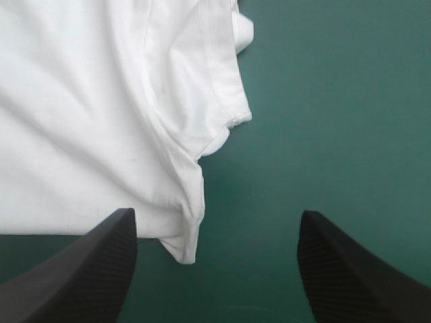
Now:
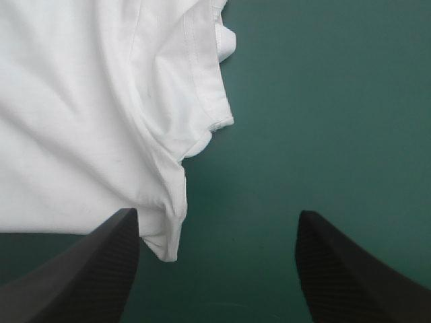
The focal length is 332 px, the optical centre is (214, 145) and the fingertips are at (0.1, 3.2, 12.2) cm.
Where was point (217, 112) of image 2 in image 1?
[235, 107]
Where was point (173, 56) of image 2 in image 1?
[188, 48]
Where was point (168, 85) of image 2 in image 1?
[183, 80]
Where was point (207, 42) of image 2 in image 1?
[223, 32]
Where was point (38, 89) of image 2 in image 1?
[49, 87]
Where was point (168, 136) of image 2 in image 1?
[184, 133]
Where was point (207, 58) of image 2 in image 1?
[224, 49]
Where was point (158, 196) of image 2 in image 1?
[175, 197]
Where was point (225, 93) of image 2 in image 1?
[242, 87]
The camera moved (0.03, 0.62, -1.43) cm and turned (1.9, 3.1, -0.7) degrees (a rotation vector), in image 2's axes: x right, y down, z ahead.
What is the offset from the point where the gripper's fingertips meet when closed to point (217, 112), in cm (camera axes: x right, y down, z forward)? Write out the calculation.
Same point in image 1: (235, 107)
Lens distortion: small
Without the rotation = (235, 107) rotated by (-1.9, -3.1, 0.7) degrees = (217, 118)
Shift in y = 118 − 112 = 6 px, too small to triangulate
Estimated depth ≈ 25.8 cm
Right of the camera = (x − centre x) × depth / focal length = (217 − 214) × 25.8 / 332 = 0.2 cm
Down from the camera = (y − centre y) × depth / focal length = (112 − 145) × 25.8 / 332 = -2.6 cm
Offset = (right, down, depth) − fingertips = (0.2, -2.6, 25.8) − (0.1, 3.2, 12.2) = (0.1, -5.8, 13.6) cm
Between the fingers? no
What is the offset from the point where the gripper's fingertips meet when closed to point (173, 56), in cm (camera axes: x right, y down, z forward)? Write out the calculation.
Same point in image 1: (188, 48)
Lens distortion: small
Without the rotation = (188, 48) rotated by (-1.9, -3.1, 0.7) degrees = (171, 59)
Shift in y = 59 − 56 = 3 px, too small to triangulate
Estimated depth ≈ 24.9 cm
Right of the camera = (x − centre x) × depth / focal length = (173 − 214) × 24.9 / 332 = -3.1 cm
Down from the camera = (y − centre y) × depth / focal length = (56 − 145) × 24.9 / 332 = -6.7 cm
Offset = (right, down, depth) − fingertips = (-3.1, -6.7, 24.9) − (0.1, 3.2, 12.2) = (-3.2, -9.9, 12.7) cm
Between the fingers? no
